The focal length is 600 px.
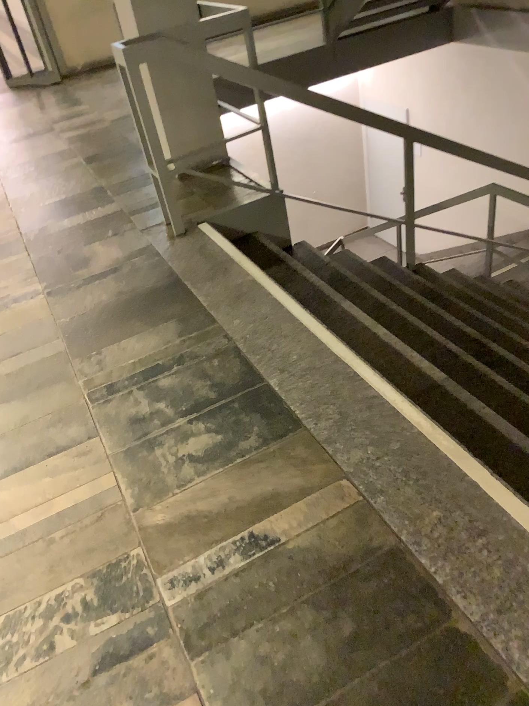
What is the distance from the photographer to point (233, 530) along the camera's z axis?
160 cm

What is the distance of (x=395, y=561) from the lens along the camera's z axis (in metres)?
1.45

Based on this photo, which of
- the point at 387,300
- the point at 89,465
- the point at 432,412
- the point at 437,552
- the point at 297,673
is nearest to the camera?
the point at 297,673

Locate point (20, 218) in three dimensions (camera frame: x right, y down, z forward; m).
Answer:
(-1.53, -0.84, 3.72)

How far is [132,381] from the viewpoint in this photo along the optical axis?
7.18 ft

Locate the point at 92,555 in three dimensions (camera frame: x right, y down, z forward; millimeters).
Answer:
(-462, 545, 1609)

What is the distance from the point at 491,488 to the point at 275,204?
2358 mm

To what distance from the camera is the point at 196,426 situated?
195 cm

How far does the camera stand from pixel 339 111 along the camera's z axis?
125 inches

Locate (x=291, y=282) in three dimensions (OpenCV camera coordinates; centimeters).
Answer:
(13, -33, 278)

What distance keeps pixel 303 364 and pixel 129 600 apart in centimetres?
96

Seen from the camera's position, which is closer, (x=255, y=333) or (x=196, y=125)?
(x=255, y=333)

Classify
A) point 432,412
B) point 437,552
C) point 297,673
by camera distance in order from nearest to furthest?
point 297,673, point 437,552, point 432,412

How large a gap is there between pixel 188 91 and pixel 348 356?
2.14 m

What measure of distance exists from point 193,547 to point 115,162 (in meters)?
3.44

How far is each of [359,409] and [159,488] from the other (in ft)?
2.15

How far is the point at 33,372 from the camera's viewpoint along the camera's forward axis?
2.34 meters

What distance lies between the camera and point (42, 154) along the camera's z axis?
4787 mm

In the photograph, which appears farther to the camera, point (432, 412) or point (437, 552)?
point (432, 412)

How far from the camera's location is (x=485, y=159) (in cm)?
384

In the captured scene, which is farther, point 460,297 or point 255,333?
point 460,297

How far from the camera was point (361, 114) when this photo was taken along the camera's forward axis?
10.9 ft

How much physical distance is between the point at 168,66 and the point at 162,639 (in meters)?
2.44
